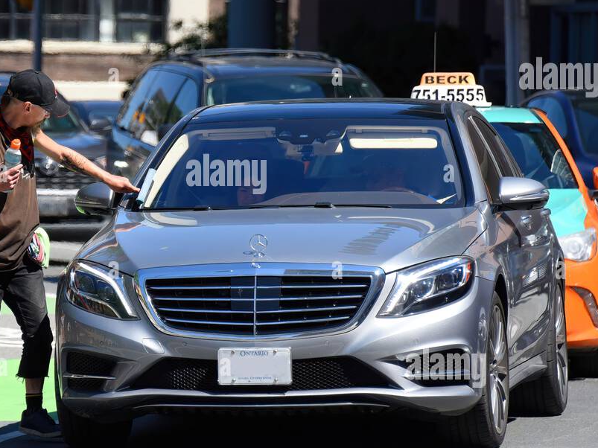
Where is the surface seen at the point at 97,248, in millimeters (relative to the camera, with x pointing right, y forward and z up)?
(-916, 9028, -110)

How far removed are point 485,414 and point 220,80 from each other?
861 centimetres

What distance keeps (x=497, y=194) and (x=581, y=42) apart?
73.8 feet

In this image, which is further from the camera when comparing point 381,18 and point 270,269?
point 381,18

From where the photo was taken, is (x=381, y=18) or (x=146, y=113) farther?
(x=381, y=18)

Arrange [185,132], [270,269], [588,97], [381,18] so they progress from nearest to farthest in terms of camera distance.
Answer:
[270,269] → [185,132] → [588,97] → [381,18]

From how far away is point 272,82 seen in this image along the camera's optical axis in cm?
1723

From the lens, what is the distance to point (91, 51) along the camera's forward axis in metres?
56.3

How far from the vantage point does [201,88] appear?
16.9 m

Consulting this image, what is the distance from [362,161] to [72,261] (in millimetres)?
1647

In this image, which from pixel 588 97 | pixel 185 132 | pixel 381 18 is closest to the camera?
pixel 185 132

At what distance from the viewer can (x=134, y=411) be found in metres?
8.66

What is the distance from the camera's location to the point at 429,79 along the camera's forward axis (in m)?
14.7

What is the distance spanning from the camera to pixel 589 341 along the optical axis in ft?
37.6

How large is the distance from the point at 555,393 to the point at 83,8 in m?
47.3

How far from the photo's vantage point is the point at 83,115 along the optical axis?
1236 inches

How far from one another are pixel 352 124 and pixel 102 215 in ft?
4.36

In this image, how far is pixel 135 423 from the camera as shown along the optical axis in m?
9.98

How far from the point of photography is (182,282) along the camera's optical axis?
8560mm

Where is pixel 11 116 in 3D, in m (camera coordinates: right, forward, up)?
(-1.33, 9.21, 0.50)

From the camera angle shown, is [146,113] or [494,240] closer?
[494,240]

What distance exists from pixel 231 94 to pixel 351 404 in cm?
868

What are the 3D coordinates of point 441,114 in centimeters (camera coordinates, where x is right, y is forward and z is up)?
(71, 1003, 55)
